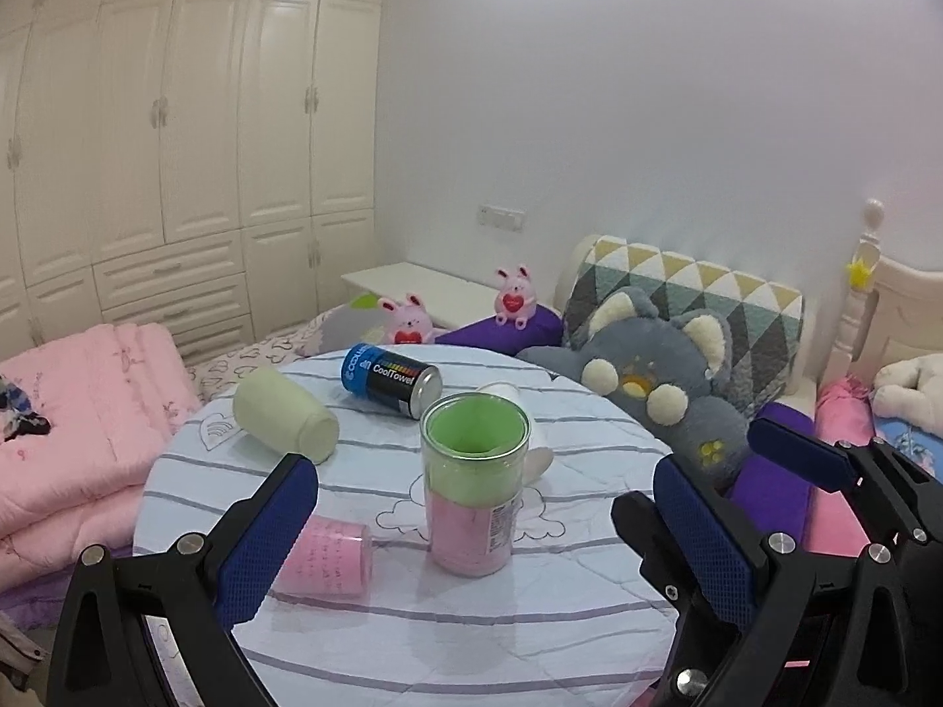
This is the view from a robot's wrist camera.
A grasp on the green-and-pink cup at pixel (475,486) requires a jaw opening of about 6.4 cm.
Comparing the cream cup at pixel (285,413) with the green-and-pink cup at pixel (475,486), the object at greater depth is the cream cup.
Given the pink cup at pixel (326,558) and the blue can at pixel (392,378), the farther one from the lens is the blue can.
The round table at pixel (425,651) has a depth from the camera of 20.8 cm.
